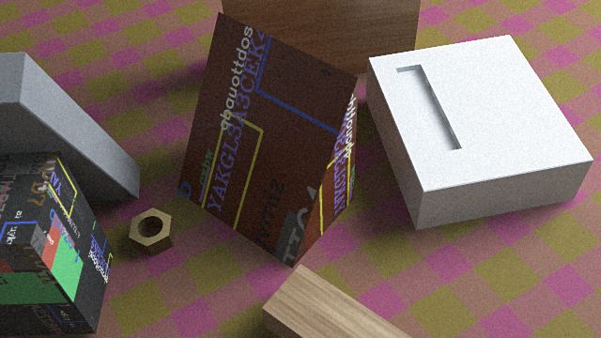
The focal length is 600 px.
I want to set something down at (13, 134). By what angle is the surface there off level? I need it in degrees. 67 degrees
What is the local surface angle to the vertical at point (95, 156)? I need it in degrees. 1 degree
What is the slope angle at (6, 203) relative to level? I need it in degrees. 0 degrees
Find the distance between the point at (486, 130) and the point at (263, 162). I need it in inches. 4.3 inches
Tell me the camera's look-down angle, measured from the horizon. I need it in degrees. 51 degrees
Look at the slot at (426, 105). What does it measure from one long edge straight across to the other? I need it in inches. 0.5 inches
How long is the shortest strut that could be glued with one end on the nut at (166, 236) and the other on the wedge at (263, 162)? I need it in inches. 0.7 inches
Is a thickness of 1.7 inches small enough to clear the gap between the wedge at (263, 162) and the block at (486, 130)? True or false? false
